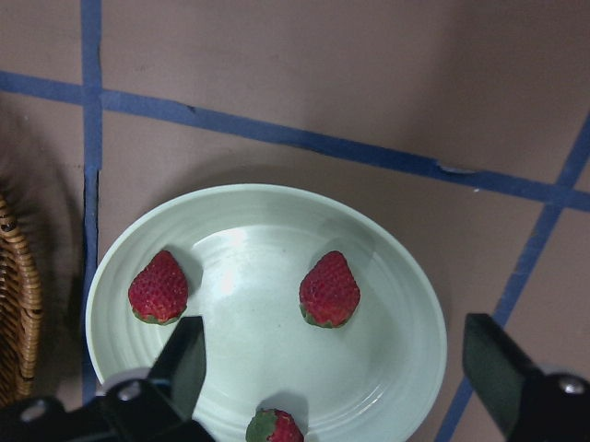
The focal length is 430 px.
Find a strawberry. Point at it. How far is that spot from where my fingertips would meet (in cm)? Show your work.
Where the fingertips would meet: at (333, 324), depth ~ 15.9 cm
Strawberry: at (159, 290), depth ~ 22.1 cm
Forward = object depth - fingertip depth = 22.1 - 15.9 = 6.2 cm
Right of the fingertips ~ -8.5 cm
Down from the fingertips ~ -0.2 cm
Total distance = sqrt(forward**2 + right**2 + down**2) = sqrt(6.2**2 + (-8.5)**2 + (-0.2)**2) = 10.5 cm
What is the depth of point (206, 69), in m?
0.205
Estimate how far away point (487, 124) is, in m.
0.204
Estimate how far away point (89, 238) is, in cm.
24.6
